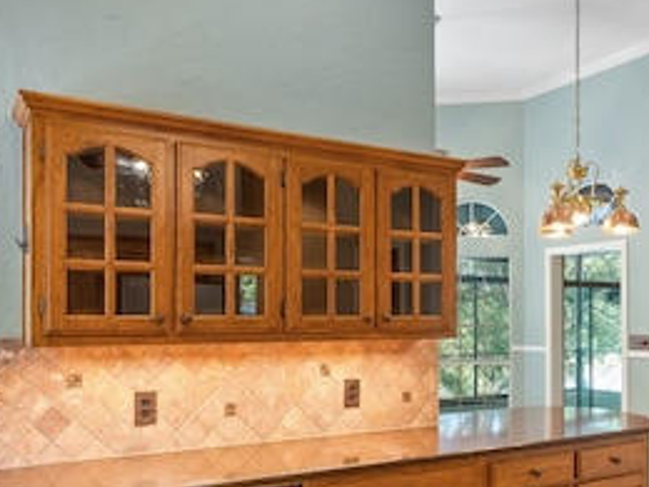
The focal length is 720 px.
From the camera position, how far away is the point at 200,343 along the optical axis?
108 inches

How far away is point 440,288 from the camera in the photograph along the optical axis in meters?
3.26

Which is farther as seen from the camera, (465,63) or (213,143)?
(465,63)

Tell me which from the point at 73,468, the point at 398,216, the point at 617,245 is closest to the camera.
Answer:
the point at 73,468

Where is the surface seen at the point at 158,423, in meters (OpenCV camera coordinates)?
(-0.64, 0.72, 2.87)

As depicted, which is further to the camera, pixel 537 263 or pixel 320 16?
pixel 537 263

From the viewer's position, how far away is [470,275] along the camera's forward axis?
6.55m

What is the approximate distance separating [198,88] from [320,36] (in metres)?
0.66

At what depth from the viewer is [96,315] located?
2.56 meters

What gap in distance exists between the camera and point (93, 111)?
2.61 m

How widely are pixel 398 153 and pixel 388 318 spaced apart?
0.71 m

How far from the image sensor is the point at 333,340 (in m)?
3.03

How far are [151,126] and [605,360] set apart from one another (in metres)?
4.91

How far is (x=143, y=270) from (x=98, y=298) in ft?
0.57

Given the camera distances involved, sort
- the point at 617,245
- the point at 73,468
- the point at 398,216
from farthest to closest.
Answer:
the point at 617,245 → the point at 398,216 → the point at 73,468

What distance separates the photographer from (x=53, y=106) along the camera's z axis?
2.56m

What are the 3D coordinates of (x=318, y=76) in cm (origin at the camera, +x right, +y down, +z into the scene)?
(-1, -74, 343)

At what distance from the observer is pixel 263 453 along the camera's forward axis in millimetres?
2782

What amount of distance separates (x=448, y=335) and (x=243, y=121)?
4.30 feet

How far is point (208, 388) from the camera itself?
2.97 meters

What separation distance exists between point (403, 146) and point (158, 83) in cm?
115

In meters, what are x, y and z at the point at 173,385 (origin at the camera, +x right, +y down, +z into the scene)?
(-0.59, 0.58, 2.91)

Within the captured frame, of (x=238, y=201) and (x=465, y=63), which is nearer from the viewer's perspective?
(x=238, y=201)
